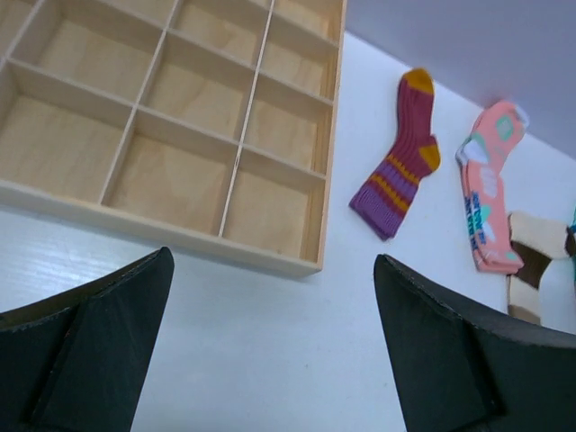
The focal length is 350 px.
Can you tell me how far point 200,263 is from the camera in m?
0.370

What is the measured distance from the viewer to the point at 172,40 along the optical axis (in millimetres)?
395

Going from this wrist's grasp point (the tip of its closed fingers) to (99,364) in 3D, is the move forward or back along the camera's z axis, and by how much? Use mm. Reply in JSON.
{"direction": "back", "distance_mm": 57}

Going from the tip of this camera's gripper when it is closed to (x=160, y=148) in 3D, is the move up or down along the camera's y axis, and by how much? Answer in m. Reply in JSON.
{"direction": "up", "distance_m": 0.095}

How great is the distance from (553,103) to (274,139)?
0.593 metres

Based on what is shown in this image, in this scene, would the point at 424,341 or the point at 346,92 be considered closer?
the point at 424,341

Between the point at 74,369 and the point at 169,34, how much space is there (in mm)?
397

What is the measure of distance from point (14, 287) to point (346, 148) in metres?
0.414

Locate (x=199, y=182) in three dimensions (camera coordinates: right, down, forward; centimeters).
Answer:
(-9.7, -4.0, 39.3)

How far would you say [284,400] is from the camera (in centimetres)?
36.3

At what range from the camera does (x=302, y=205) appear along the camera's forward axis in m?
0.443

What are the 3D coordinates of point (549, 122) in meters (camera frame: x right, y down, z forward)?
(0.547, -0.199, 0.724)

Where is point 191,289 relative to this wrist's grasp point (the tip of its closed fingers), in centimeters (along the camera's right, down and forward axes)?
(-9.1, 5.5, 20.9)

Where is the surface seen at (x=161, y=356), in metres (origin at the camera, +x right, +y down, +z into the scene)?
(-0.117, 0.130, 0.328)

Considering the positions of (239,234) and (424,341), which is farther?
(239,234)

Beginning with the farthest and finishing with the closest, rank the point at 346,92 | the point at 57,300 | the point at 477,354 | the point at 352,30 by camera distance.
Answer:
the point at 352,30
the point at 346,92
the point at 57,300
the point at 477,354

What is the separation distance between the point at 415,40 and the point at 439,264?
15.01 inches

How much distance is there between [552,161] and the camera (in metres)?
0.763

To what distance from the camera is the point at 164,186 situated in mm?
375

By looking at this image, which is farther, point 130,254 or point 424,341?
point 130,254

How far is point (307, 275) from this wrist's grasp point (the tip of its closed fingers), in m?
0.253

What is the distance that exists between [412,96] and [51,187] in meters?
0.537

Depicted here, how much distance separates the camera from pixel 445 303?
0.091 m

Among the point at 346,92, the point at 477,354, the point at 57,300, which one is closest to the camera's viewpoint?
the point at 477,354

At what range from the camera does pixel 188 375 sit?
333mm

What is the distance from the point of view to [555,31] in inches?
21.58

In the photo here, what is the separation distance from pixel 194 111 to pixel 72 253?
0.206m
